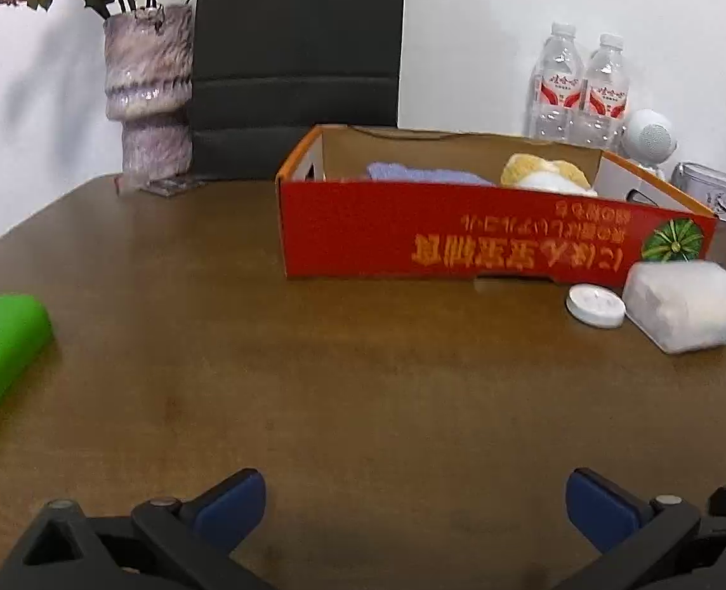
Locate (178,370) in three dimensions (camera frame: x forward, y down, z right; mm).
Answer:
(233, 37, -98)

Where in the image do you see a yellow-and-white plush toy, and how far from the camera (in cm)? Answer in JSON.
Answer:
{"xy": [547, 174], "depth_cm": 40.6}

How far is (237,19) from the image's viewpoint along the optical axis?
1.559ft

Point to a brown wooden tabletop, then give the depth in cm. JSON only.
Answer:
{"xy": [356, 387], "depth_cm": 22.3}

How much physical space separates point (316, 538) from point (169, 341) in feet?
0.506

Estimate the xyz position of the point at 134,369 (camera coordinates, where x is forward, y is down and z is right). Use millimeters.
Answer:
(235, 36, -125)

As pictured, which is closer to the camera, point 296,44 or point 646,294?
point 646,294

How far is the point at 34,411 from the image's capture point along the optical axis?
0.665ft

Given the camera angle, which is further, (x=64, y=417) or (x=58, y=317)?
(x=58, y=317)

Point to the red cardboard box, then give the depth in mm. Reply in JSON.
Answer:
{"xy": [483, 237], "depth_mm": 301}

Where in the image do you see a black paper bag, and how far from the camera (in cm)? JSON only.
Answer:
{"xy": [299, 50], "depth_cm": 48.9}

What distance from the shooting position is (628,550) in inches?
2.49

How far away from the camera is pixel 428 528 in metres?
0.153

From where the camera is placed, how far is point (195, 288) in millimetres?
313

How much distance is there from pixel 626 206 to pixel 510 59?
385mm

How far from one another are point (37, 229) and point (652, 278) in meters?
0.602

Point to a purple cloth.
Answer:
(420, 174)

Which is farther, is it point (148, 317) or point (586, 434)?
point (148, 317)

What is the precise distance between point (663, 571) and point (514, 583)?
8.5 cm

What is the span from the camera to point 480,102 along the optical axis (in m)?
0.601

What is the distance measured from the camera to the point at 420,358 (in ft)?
0.796

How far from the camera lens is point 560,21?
1.732 ft
